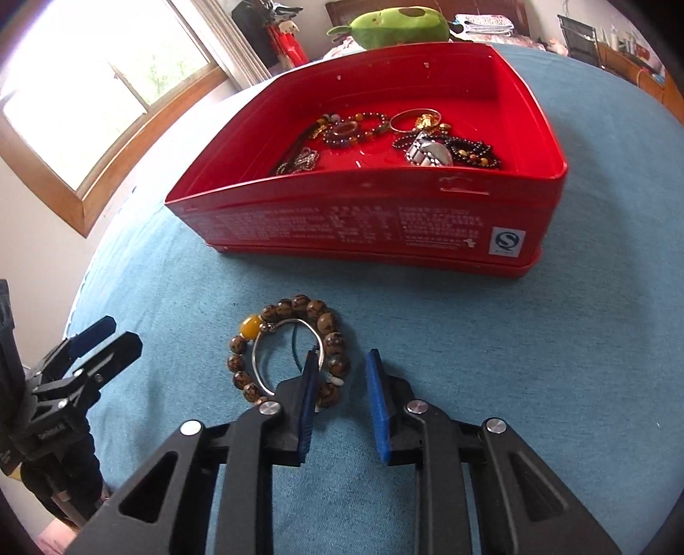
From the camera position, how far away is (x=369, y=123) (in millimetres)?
226

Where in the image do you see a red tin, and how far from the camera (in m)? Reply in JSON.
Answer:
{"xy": [342, 222], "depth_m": 0.124}

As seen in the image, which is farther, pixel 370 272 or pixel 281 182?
pixel 370 272

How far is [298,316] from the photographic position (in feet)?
0.492

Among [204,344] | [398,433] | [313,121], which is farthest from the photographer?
[313,121]

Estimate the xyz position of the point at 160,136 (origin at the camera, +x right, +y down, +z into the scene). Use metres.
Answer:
(-1.069, -0.910, 1.070)

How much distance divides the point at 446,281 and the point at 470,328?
28 millimetres

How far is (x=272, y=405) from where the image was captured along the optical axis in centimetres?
7.7

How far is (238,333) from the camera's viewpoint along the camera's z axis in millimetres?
164

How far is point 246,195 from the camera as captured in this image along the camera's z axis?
0.124 meters

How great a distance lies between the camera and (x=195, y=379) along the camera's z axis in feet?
0.529

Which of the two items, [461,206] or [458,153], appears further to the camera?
[458,153]

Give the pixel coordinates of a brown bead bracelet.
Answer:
[299, 304]

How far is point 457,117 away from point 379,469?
0.918ft

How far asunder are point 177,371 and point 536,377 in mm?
236

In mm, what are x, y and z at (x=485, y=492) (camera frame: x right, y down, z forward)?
(37, 52, 45)

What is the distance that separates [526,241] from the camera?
3.61 inches

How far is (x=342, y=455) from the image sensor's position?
0.111 metres

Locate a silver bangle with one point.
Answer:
(252, 361)

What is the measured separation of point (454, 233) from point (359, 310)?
0.065 m
